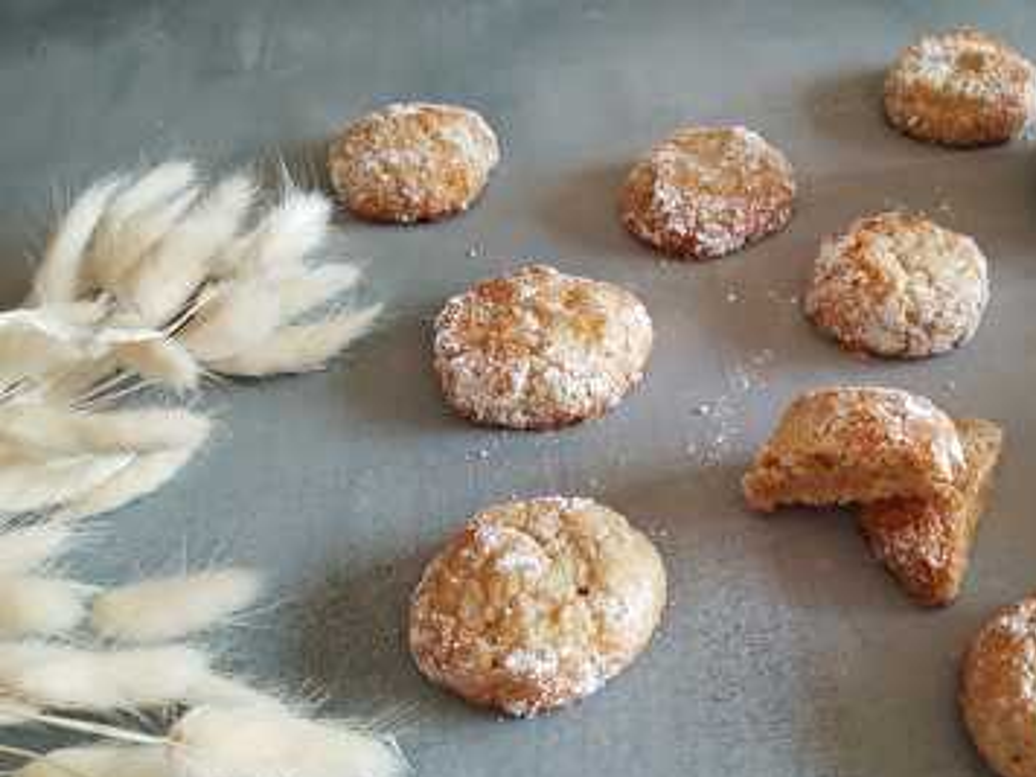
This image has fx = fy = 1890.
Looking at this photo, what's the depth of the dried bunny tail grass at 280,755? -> 37.1 cm
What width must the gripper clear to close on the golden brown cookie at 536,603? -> 5.9 cm
